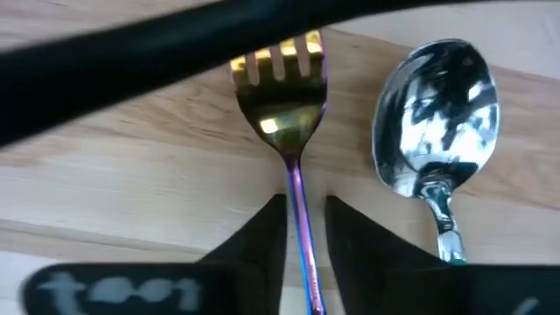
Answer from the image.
What's the depth to the fork at (282, 104)? 3.4 in
What's the length of the vector from the fork at (282, 104) to the teal-handled spoon at (435, 114)? 1.9 in
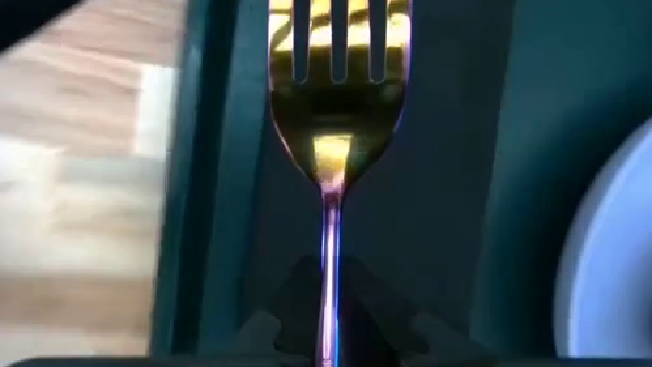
What's the depth to point (507, 158)? 9.8 in
What's the length of the vector from the fork at (336, 107) to the napkin at (450, 159)? 5.7 in
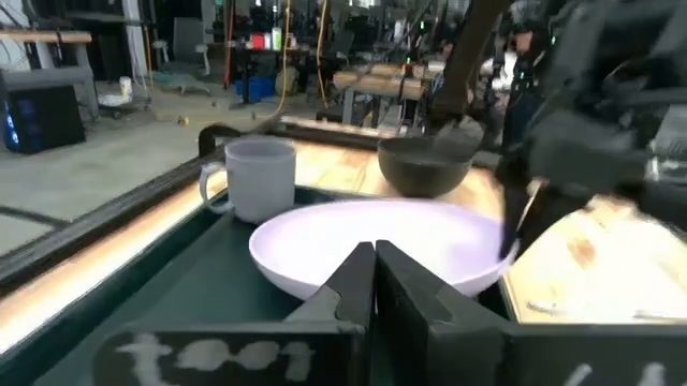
What's the depth to the tray floor at (194, 280)? 13.5 in
What's the length of the vector from point (393, 290) to the tray floor at (194, 280)? 12.3 in
